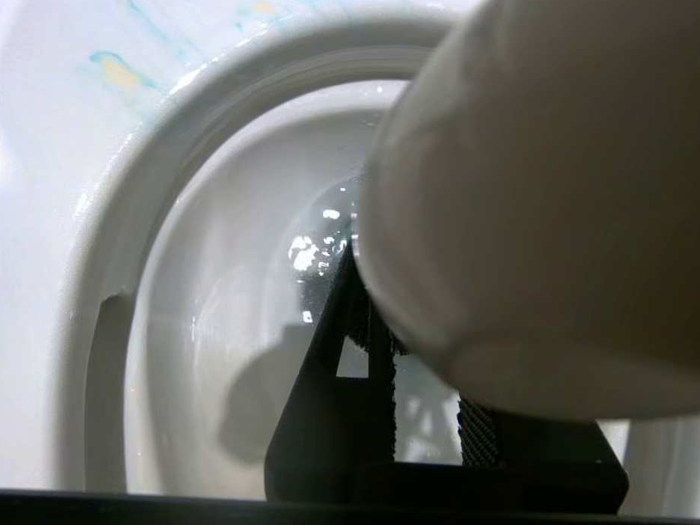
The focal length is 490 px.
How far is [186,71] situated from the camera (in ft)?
0.67

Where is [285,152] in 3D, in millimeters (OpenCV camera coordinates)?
(-37, -65, 286)

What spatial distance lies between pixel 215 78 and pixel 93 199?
0.238 ft

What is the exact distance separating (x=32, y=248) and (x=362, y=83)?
0.572 feet

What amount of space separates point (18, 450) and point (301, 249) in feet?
0.65

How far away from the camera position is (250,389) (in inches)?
12.97

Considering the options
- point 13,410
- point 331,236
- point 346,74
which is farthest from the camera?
point 331,236

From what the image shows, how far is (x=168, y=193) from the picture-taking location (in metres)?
0.25

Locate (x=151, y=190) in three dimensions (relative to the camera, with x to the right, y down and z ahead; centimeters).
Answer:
(-9.4, -3.4, 23.4)

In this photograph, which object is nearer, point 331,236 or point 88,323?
point 88,323

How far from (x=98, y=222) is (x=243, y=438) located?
17.6cm

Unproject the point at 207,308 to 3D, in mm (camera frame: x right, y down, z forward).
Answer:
(-88, 28, 307)

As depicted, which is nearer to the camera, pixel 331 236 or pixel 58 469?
pixel 58 469

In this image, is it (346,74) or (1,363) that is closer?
(1,363)

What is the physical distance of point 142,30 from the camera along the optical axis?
0.20 meters

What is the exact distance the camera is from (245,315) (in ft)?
1.07

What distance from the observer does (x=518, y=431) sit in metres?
0.08

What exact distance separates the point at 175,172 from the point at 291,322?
0.477ft

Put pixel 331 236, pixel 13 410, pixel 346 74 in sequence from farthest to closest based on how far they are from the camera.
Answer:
pixel 331 236, pixel 346 74, pixel 13 410

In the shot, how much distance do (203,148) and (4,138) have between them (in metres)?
0.08

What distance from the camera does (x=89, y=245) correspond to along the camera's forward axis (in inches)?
8.24

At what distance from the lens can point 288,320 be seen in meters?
0.35

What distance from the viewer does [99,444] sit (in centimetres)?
23.2
